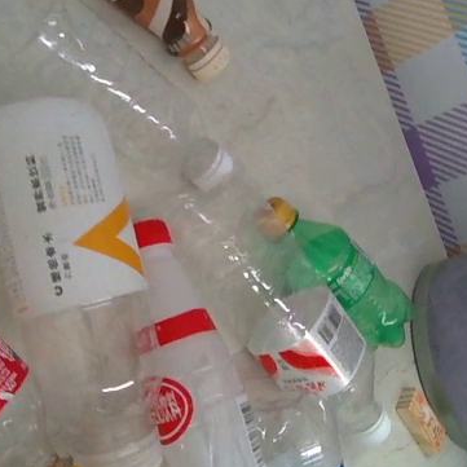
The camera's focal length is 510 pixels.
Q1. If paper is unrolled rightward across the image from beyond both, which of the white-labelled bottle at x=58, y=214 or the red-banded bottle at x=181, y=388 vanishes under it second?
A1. The red-banded bottle.

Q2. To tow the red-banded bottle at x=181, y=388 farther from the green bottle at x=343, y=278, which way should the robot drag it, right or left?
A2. Left.

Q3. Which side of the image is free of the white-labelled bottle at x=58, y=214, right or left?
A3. Right.

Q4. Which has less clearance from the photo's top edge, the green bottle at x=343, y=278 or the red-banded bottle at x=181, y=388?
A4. The green bottle.

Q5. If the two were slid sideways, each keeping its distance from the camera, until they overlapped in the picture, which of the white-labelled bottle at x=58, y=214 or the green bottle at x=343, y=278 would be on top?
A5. The white-labelled bottle.

